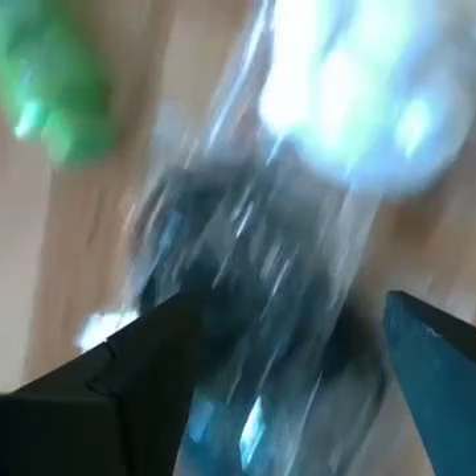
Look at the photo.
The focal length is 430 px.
Estimate how much forward motion is left before the fingertips draw level with the green mini bottle. Give it in centimeters.

7.1

Horizontally speaking, is the green mini bottle right of the tool tip? (Y/N)

N

up or down in the picture so the gripper points at the green mini bottle

up

